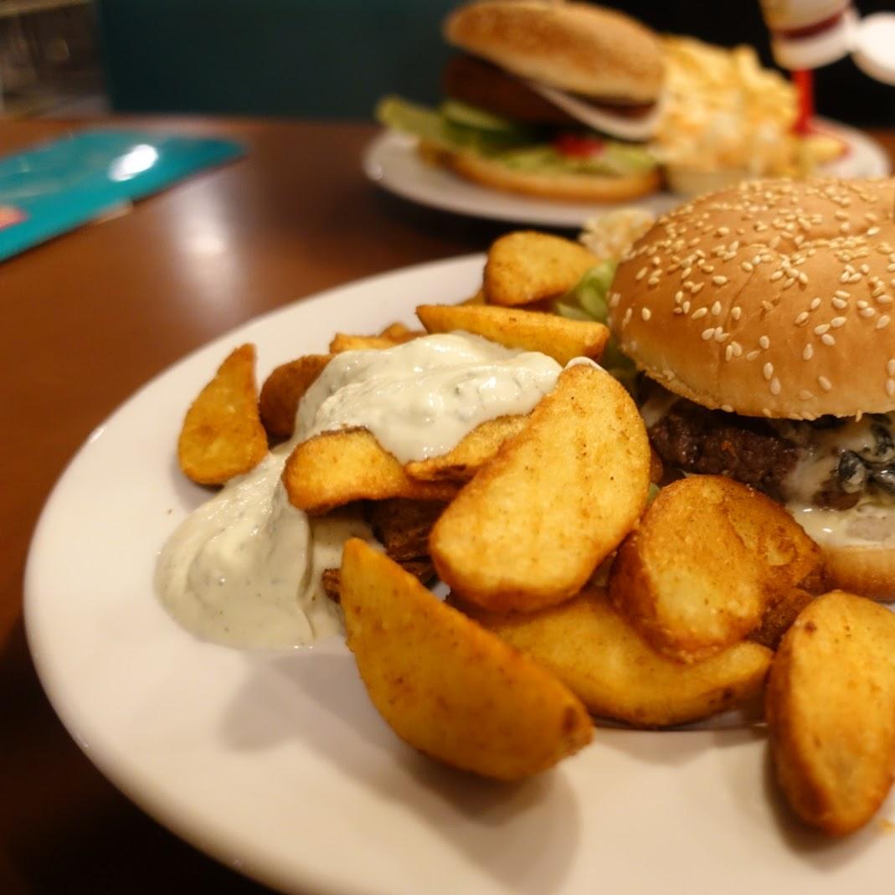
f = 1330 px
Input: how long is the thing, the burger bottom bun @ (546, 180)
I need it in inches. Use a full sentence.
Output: The estimated length of the burger bottom bun @ (546, 180) is 3.9 in.
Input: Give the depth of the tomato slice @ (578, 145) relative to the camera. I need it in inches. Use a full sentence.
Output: Seen from the camera, the tomato slice @ (578, 145) lies at a depth of 22.8 in.
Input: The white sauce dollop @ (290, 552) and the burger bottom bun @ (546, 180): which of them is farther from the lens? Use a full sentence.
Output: Of the white sauce dollop @ (290, 552) and the burger bottom bun @ (546, 180), the more remote from the camera is the burger bottom bun.
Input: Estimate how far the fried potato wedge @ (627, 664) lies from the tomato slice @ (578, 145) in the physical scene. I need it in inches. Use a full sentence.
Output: The segment joining the tomato slice @ (578, 145) and the fried potato wedge @ (627, 664) has a length of 13.3 in.
